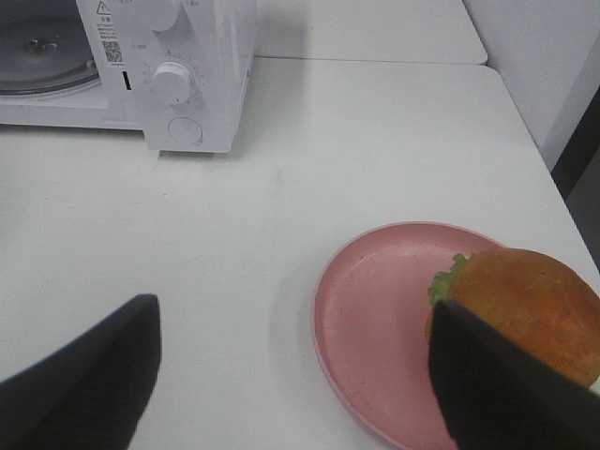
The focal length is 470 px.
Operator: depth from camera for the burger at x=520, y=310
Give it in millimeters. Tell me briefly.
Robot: Approximately 262 mm.
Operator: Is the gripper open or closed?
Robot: The gripper is open.
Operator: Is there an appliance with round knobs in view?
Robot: Yes, an appliance with round knobs is visible at the top left.
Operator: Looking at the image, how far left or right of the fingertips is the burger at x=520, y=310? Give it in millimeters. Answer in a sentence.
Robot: I'd say 125 mm to the right.
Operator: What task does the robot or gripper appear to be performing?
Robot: Handling food near a microwave
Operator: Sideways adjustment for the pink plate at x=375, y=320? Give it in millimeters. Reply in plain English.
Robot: Roughly 65 mm to the right for the pink plate at x=375, y=320.
